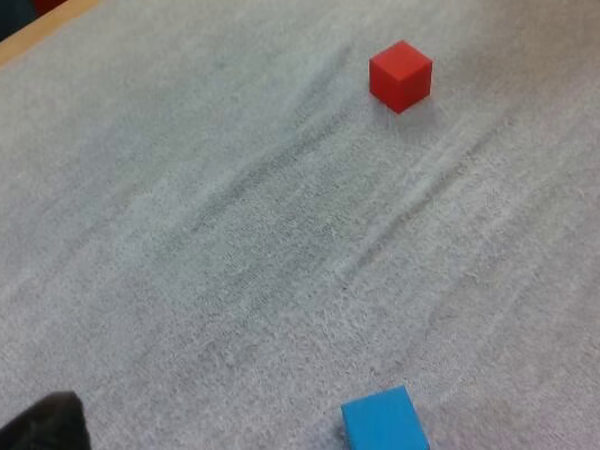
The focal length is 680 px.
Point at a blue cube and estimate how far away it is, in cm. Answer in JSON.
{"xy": [382, 421], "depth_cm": 39.5}
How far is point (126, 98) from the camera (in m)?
0.688
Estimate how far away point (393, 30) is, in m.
0.731
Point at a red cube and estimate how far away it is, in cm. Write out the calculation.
Position in the image: (400, 72)
Opposite edges: (372, 93), (429, 58)
Span in the image = sqrt((429 - 372)^2 + (93 - 58)^2) = 67 px
True span: about 6.3 cm
Distance from the camera = focal length * true span / span in the image = 680 * 6.3 / 67 = 63.9 cm
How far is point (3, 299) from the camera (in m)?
0.524
